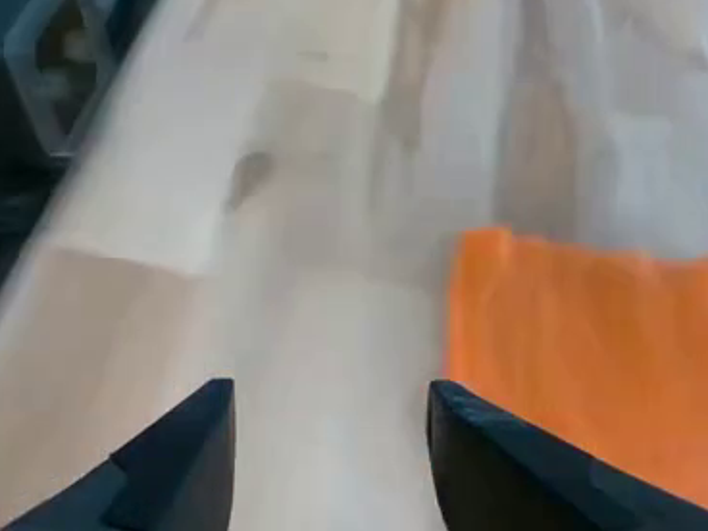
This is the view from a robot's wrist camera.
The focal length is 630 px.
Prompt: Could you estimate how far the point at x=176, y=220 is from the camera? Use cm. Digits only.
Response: 19.2

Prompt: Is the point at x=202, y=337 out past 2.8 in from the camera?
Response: yes

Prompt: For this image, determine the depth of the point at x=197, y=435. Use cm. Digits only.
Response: 7.9

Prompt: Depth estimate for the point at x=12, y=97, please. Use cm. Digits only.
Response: 15.7

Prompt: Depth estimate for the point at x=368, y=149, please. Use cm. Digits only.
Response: 22.3

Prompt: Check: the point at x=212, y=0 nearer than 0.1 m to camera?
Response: no

